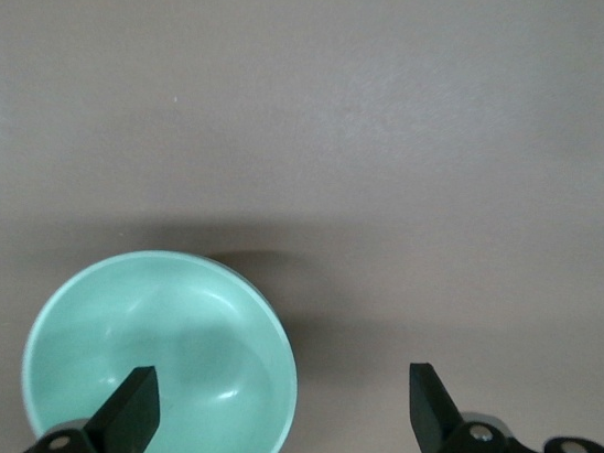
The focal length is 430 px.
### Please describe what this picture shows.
The picture shows a shiny mint-green bowl on a plain grey surface, with the two black fingers of a gripper visible at the bottom edge.

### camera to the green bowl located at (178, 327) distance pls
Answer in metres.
0.244

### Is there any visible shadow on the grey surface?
Yes, there is a visible shadow on the grey surface.

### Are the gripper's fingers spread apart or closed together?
The gripper's fingers are spread apart.

